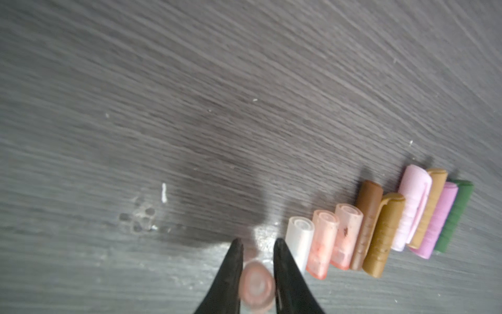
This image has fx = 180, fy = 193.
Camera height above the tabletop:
0.09 m
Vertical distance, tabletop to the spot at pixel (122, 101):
0.00 m
